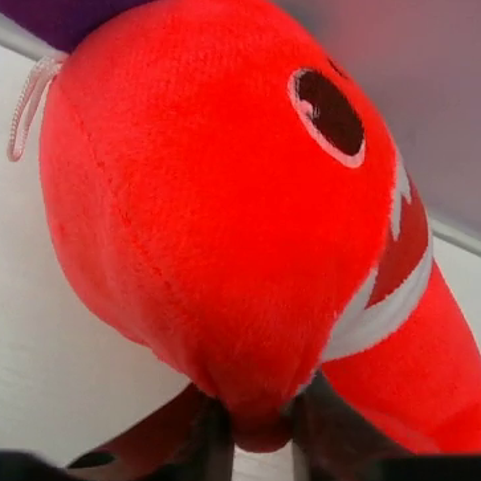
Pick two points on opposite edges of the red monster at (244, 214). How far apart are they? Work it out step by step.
Real size ≈ 7.9 cm
Edge pixels: (69, 281), (399, 155)
Size in the image = √((399 - 69)² + (281 - 155)²) = 353 px
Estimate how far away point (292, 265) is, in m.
0.096
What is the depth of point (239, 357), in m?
0.095
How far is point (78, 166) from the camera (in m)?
0.099
